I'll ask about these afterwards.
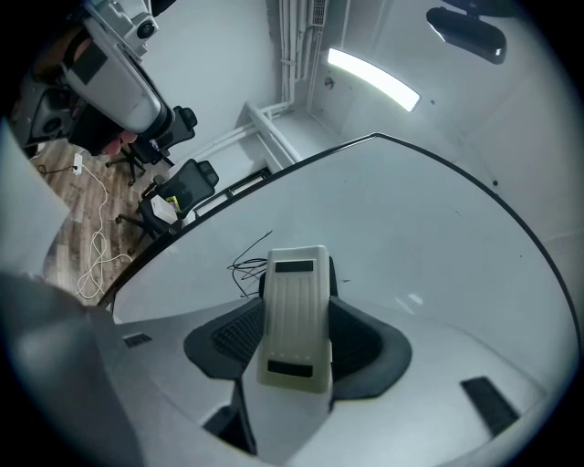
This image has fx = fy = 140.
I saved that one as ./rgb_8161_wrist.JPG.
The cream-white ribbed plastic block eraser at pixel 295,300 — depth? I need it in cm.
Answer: 9.6 cm.
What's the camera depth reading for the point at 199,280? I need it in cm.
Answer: 16.3 cm.
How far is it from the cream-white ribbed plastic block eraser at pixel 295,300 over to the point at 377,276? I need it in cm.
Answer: 8.1 cm.
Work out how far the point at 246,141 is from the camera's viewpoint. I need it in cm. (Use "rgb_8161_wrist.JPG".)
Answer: 217.2 cm.
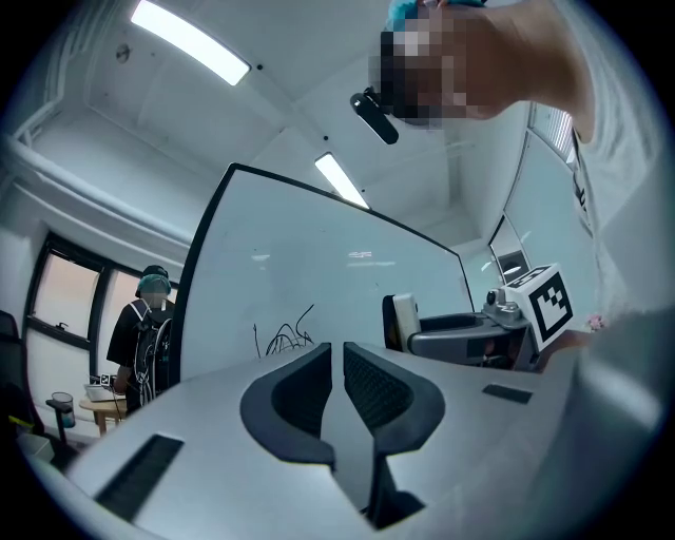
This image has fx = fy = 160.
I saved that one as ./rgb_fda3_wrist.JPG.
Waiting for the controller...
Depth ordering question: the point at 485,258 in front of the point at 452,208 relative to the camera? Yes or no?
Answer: Yes.
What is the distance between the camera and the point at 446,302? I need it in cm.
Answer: 59.2 cm.
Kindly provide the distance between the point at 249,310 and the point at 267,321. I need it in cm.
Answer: 3.6 cm.
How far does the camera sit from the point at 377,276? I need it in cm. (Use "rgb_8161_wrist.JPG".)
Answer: 11.6 cm.
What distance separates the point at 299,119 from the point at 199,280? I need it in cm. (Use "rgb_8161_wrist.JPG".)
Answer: 302.6 cm.
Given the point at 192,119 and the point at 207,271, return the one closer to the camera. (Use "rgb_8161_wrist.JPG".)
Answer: The point at 207,271.
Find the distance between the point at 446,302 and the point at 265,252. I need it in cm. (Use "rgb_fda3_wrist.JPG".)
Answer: 69.5 cm.
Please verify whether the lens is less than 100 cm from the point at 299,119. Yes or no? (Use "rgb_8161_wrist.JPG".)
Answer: No.
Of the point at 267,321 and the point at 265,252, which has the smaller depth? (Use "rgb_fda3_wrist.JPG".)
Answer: The point at 267,321.
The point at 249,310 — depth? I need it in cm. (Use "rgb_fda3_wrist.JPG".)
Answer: 25.0 cm.
